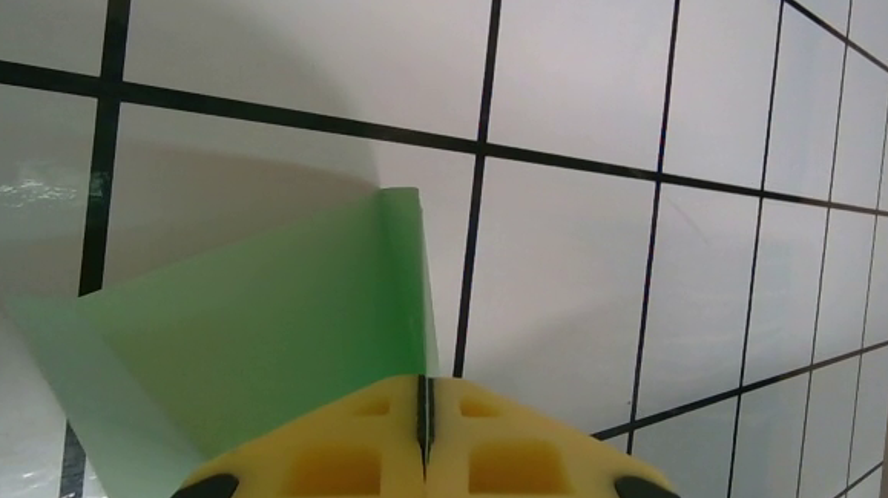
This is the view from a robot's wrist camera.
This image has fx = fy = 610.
**To center the gripper on the mint-green paper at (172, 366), go left or right?**
left

**Along the approach vector, what's the offset from the TCP to the mint-green paper, in inches?**
1.0 inches

